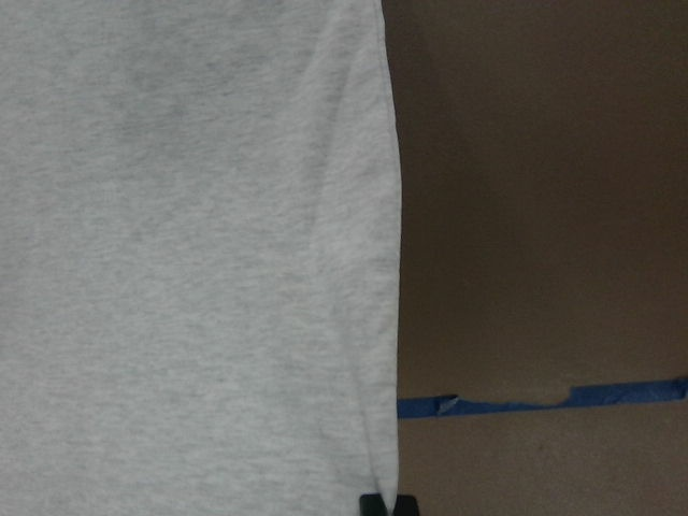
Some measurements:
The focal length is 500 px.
> distance from the spot at pixel x=497, y=353 to the spot at pixel x=6, y=81?
[A] 14.9 cm
[B] 27.3 cm
[B] 27.3 cm
> What's the camera's distance to the spot at pixel x=588, y=159?
[A] 22.1 cm
[B] 6.0 cm
[C] 14.3 cm
[D] 9.3 cm
[A] 22.1 cm
> What is the true 3D distance from the spot at pixel x=588, y=159 to the spot at pixel x=238, y=73?
[A] 31.2 cm
[B] 16.3 cm
[B] 16.3 cm
> Checking: how far is the spot at pixel x=472, y=346 from my camera right now?
[A] 12.0 cm
[B] 16.8 cm
[C] 23.5 cm
[D] 8.6 cm
[C] 23.5 cm
> distance camera the spot at pixel x=659, y=435
[A] 73.1 cm
[B] 40.9 cm
[C] 130.6 cm
[D] 22.9 cm
[D] 22.9 cm
> How far would I have to move to get from the spot at pixel x=472, y=346 to the spot at pixel x=659, y=435 in a straight line?
[A] 18.8 cm
[B] 9.4 cm
[B] 9.4 cm
> How far away does the spot at pixel x=492, y=62 sit from the point where this was shot?
[A] 12.9 cm
[B] 22.2 cm
[B] 22.2 cm
> please estimate depth for the spot at pixel x=6, y=81
[A] 24.4 cm
[B] 15.8 cm
[A] 24.4 cm
